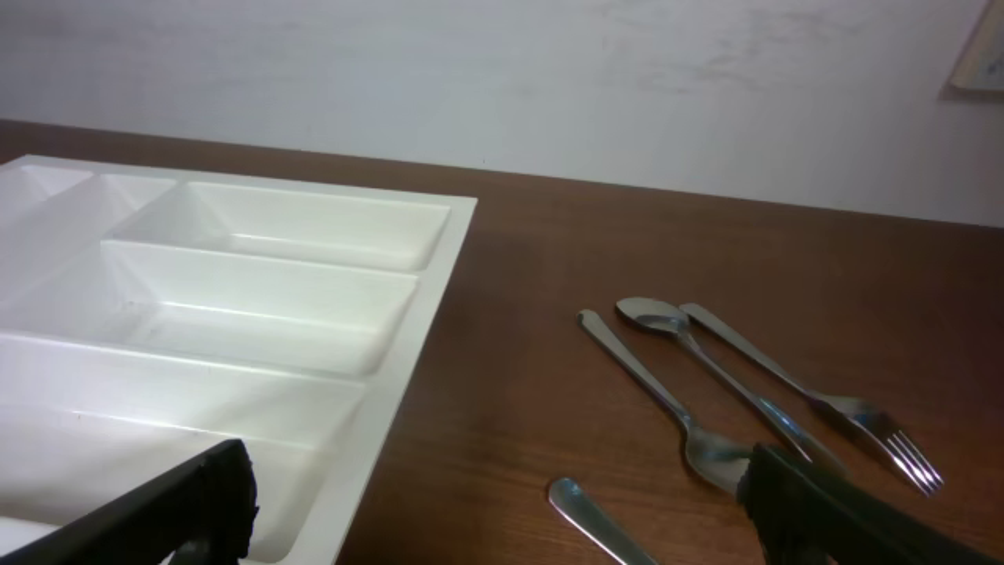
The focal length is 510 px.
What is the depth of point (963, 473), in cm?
29.2
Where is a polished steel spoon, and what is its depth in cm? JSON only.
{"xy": [650, 313], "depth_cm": 39.4}
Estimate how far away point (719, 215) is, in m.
0.546
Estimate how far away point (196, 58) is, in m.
0.606
